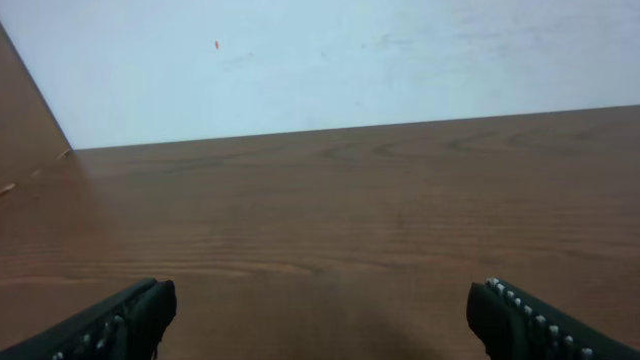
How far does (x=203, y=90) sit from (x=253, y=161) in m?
0.165

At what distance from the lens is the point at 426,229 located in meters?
0.355

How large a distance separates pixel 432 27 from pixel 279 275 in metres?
0.435

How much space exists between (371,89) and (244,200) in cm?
29.0

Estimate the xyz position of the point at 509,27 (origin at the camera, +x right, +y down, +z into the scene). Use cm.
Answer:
(29.4, -23.7, 50.5)

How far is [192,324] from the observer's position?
28.5 centimetres

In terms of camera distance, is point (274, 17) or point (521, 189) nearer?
point (521, 189)

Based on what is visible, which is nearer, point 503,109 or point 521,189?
point 521,189

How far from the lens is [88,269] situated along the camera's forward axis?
0.360 m

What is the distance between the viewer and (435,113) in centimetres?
58.3

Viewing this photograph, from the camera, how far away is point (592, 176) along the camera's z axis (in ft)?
1.325

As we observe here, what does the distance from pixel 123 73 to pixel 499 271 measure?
0.632 meters

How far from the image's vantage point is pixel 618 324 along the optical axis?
24.4 cm

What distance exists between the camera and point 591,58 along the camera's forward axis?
524 mm

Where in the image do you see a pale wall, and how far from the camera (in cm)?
[321,59], 54.2 cm

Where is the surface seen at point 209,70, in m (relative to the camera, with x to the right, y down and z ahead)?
(-0.187, -0.186, 0.560)

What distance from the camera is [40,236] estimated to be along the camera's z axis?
1.389ft

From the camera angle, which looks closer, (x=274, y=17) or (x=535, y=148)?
(x=535, y=148)
